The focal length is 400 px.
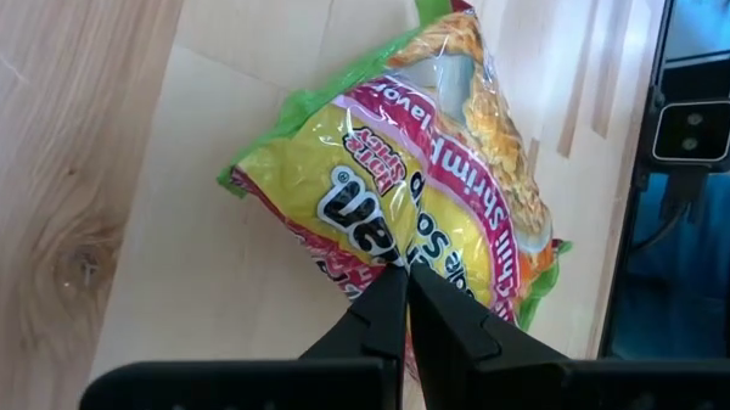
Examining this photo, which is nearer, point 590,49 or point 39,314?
point 39,314

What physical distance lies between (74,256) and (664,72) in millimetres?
387

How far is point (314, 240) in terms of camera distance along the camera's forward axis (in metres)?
0.102

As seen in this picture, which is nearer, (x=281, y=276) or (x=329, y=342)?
(x=329, y=342)

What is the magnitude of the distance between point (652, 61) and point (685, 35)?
0.041 meters

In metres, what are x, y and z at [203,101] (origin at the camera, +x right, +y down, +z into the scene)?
(-0.046, -0.029, 0.113)

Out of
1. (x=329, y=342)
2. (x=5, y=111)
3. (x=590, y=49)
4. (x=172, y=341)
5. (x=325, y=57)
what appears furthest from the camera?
(x=590, y=49)

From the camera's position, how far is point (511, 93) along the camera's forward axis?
20.0cm

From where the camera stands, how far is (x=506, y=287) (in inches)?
5.34

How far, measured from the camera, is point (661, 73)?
305 millimetres

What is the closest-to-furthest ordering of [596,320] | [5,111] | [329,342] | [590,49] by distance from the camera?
[329,342] < [5,111] < [590,49] < [596,320]

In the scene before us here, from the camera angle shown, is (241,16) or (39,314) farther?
(241,16)

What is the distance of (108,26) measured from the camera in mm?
98

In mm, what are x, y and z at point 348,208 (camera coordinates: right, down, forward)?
(-4, 1, 98)

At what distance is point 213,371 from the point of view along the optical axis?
3.5 cm

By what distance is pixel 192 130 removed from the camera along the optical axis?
0.112 meters

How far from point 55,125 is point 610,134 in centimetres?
30.7

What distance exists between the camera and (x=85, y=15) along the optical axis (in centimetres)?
9.5

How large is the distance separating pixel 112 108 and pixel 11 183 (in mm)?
27

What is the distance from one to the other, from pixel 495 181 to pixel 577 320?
0.191m

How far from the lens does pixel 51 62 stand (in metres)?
0.092

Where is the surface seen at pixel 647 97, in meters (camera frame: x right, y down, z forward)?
(0.222, -0.084, 0.306)

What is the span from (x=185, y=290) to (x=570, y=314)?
0.245m
